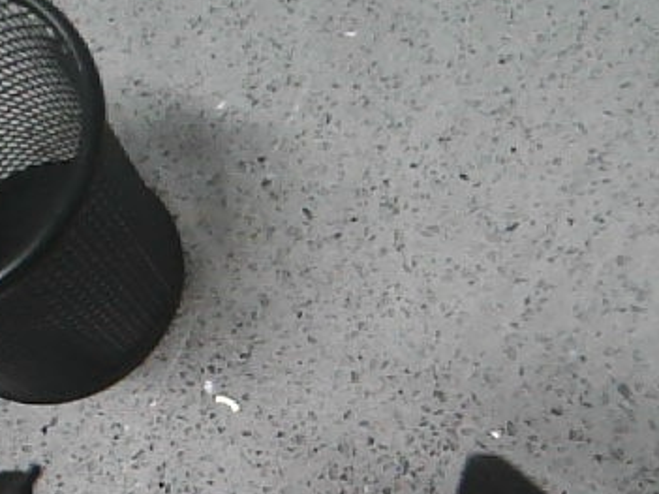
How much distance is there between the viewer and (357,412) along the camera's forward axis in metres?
0.26

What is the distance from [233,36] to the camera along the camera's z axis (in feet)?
1.03

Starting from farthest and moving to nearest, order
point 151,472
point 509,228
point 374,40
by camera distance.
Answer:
point 374,40, point 509,228, point 151,472

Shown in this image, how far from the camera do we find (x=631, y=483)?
0.25 m

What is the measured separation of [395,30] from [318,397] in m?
0.13

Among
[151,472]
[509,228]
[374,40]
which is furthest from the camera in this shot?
[374,40]

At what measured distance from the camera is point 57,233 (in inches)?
7.38

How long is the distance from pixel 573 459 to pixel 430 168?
0.315 feet

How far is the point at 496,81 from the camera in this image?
0.30 metres

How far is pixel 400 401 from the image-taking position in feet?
0.87

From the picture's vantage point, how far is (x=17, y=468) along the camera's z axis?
26.2cm

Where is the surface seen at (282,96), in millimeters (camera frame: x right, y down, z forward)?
(-16, -49, 304)

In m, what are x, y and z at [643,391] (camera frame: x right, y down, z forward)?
(0.085, 0.040, 0.260)

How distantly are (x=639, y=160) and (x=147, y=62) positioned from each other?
0.528 feet

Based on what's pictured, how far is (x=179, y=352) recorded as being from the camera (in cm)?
27.4

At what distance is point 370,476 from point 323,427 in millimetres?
19

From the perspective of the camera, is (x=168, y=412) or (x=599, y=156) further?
(x=599, y=156)

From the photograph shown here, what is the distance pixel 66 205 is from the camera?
18.9 centimetres

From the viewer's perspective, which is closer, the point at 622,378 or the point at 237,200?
the point at 622,378

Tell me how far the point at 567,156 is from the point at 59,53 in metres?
0.15

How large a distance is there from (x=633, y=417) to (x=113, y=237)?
148 millimetres

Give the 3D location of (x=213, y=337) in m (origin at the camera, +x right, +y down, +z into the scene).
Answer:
(-0.035, 0.027, 0.275)
